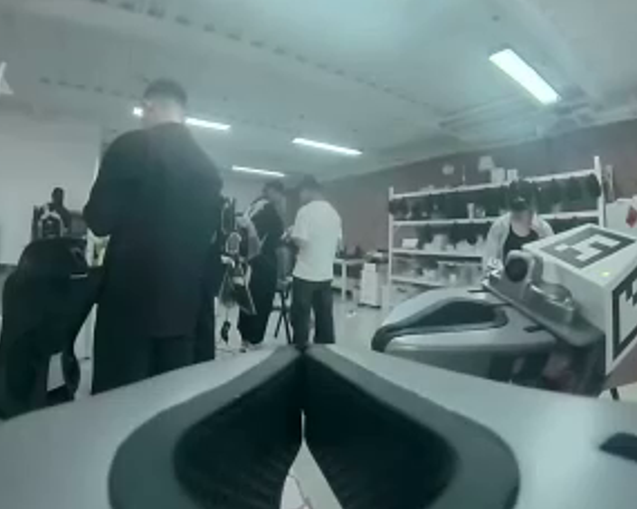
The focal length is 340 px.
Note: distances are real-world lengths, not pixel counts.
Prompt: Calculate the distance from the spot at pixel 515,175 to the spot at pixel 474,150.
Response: 0.73 meters

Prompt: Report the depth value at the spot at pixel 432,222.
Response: 4.77 meters

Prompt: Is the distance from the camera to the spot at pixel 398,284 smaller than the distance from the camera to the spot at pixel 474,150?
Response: no

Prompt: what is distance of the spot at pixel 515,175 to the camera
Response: 3.78 meters

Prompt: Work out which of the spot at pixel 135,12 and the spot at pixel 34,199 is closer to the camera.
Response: the spot at pixel 135,12

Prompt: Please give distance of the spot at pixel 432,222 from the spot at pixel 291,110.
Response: 2.54 meters

